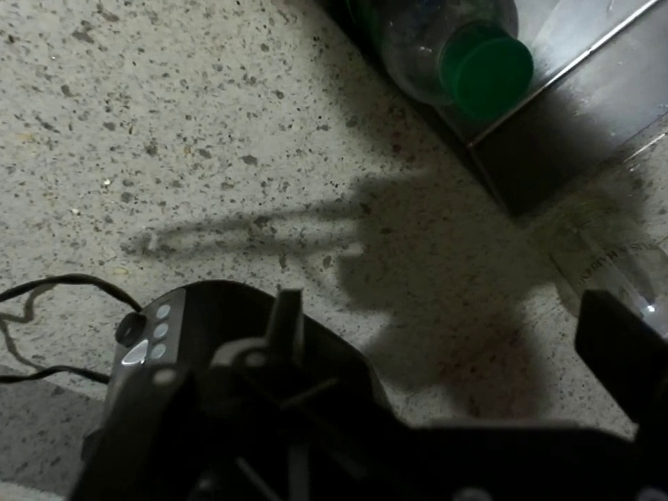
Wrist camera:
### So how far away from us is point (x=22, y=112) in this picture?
roughly 33.6 cm

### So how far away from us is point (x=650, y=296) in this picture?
roughly 37.5 cm

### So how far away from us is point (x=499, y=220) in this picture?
roughly 45.0 cm

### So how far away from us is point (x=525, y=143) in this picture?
roughly 52.0 cm

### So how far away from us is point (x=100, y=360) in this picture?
roughly 49.6 cm

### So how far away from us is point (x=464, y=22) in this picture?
roughly 26.2 cm

